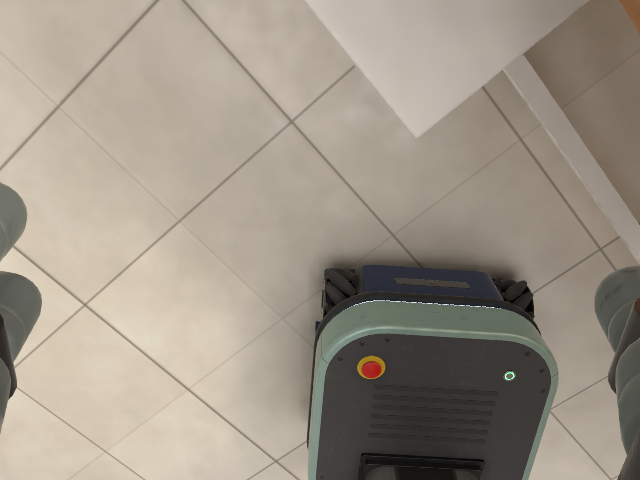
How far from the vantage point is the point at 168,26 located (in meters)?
0.924

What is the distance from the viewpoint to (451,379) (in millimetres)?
924

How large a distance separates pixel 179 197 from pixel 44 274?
348 mm

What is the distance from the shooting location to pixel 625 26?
3.011 ft

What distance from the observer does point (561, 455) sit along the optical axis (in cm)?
133.2

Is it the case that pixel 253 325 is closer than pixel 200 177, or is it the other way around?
pixel 200 177

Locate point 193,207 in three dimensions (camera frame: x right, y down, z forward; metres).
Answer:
(-0.249, -0.064, 1.064)

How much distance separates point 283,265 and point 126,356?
1.409 ft

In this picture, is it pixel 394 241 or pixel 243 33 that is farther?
pixel 394 241

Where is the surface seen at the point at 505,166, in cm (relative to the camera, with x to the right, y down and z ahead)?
(35.2, -13.9, 102.3)

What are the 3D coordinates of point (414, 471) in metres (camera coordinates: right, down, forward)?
(0.171, 0.419, 0.977)

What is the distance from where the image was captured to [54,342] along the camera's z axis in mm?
1202

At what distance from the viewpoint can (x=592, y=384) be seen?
4.064 ft

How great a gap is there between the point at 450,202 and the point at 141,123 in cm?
60.4

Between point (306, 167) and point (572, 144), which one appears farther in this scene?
point (306, 167)

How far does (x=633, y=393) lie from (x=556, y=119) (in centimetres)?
77.5

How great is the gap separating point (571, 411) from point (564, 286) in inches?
13.68

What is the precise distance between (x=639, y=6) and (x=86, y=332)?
3.989 ft

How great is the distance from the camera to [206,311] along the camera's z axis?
1.165 m

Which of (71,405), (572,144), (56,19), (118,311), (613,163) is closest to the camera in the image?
(572,144)

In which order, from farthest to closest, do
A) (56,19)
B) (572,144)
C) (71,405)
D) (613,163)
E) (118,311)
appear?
1. (71,405)
2. (118,311)
3. (613,163)
4. (56,19)
5. (572,144)

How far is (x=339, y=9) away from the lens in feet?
1.538

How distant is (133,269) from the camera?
3.684 ft
